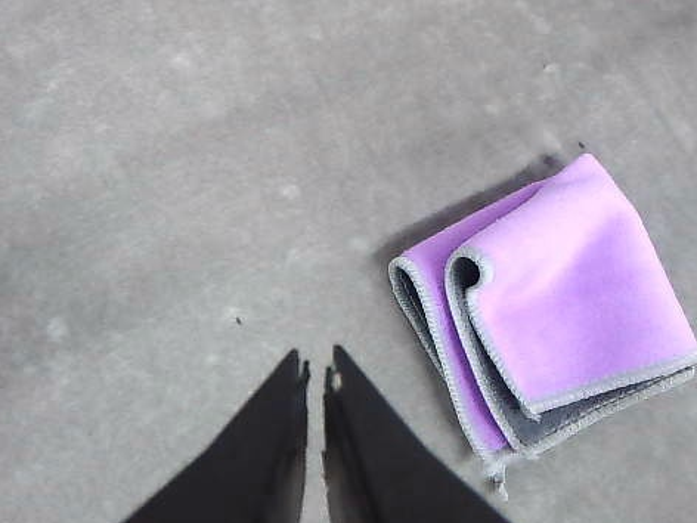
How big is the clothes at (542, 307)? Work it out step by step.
Actual size ≈ 11.9 cm
Edges: (489, 206), (600, 418)
Apparent size = √((600 - 489)² + (418 - 206)²) = 239 px
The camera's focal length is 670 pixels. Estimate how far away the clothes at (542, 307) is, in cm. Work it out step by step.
Depth = focal length × actual size / apparent size = 670 × 11.9 / 239 = 33.4 cm
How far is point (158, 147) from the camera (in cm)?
33.9
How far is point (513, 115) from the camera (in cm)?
38.5
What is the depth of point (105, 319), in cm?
31.1
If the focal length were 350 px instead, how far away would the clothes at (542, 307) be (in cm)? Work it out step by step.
Depth = focal length × actual size / apparent size = 350 × 11.9 / 239 = 17.4 cm
